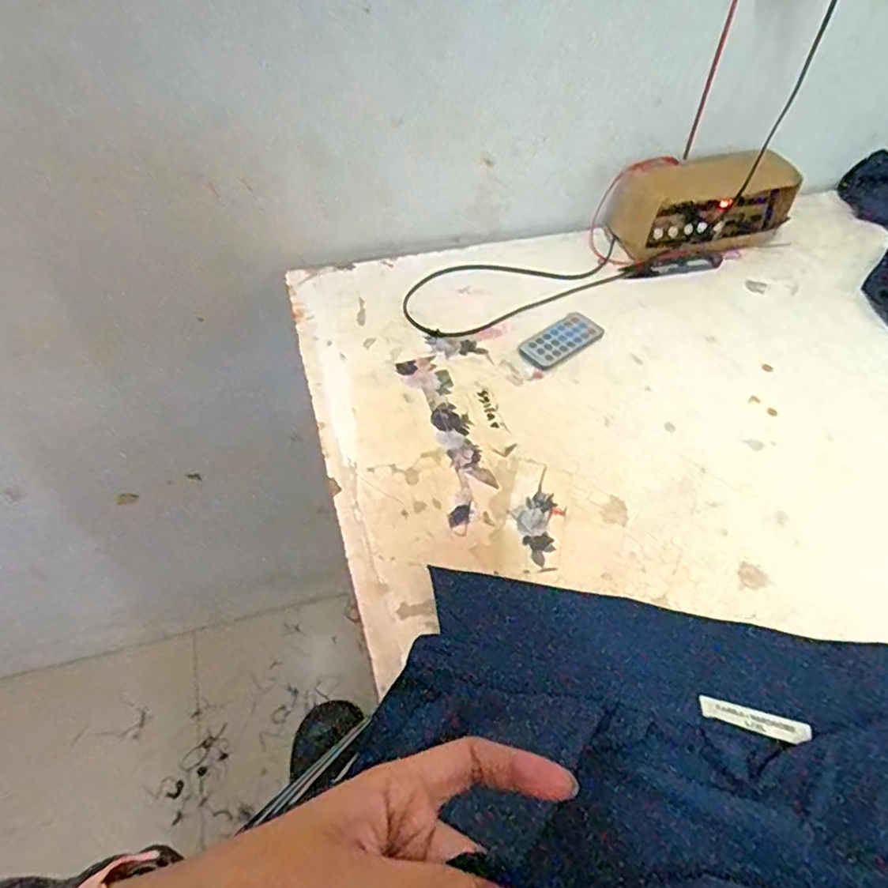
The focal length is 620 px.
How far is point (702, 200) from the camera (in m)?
0.653
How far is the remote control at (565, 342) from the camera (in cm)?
60.2
